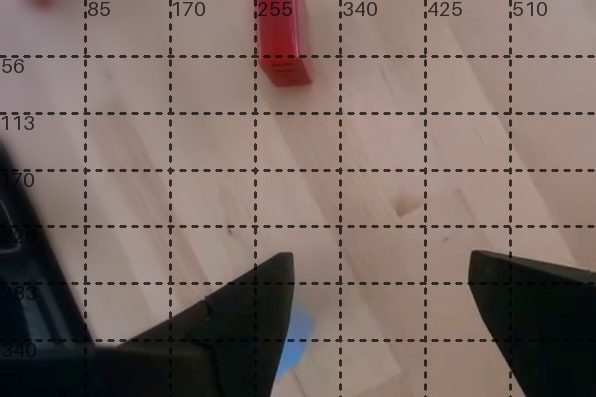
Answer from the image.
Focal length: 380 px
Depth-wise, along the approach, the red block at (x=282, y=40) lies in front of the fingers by 151 mm.
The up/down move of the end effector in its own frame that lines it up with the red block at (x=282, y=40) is 71 mm up.
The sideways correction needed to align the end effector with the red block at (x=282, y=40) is 53 mm left.
